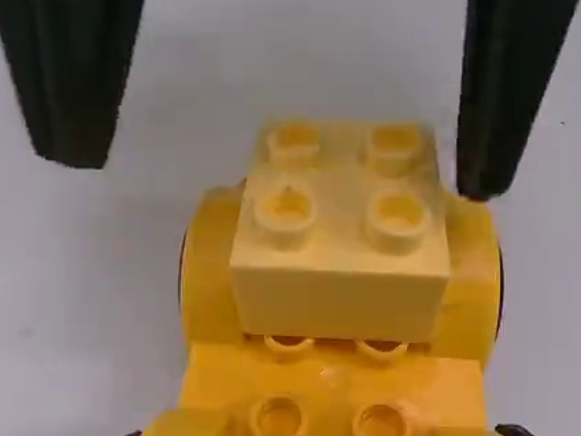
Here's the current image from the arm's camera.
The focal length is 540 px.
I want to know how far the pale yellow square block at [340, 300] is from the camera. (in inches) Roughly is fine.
3 inches
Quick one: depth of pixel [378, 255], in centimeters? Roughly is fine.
8 centimeters
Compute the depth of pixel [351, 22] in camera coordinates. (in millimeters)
198 millimeters
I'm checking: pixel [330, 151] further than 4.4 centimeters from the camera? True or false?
True
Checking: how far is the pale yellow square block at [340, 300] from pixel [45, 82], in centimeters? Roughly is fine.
5 centimeters
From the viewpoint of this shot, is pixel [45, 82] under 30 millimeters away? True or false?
False
